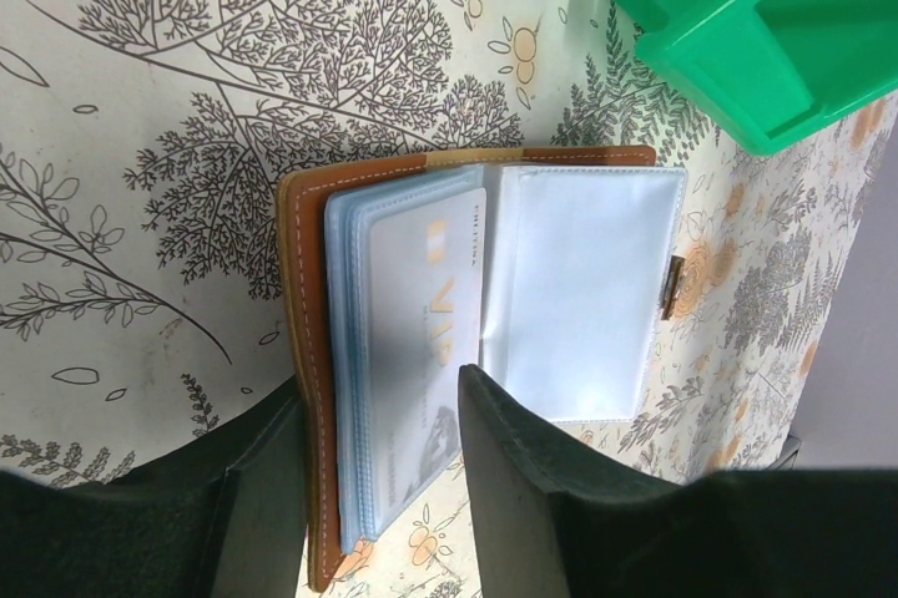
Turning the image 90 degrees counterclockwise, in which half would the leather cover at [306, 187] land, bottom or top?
Bottom.
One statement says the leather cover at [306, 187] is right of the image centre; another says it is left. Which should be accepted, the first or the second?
The second.
